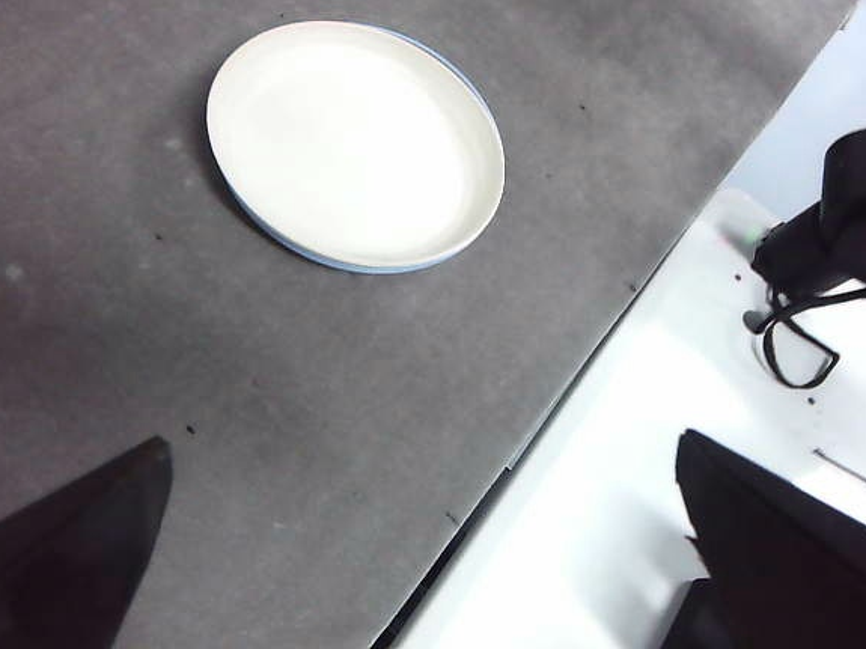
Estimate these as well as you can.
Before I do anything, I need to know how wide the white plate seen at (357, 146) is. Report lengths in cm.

20

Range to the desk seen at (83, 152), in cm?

43

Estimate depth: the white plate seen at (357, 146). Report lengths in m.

0.48

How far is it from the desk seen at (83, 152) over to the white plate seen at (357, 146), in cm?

18

